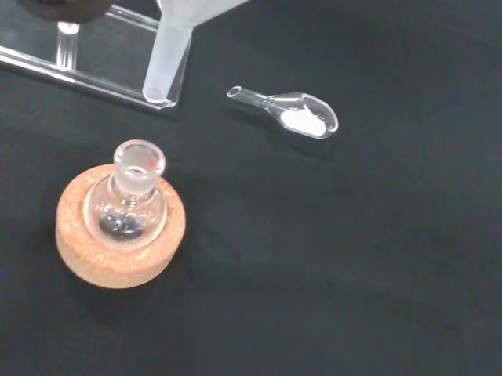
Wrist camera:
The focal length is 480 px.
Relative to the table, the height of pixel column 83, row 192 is 3 cm.
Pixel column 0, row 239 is 0 cm above the table.
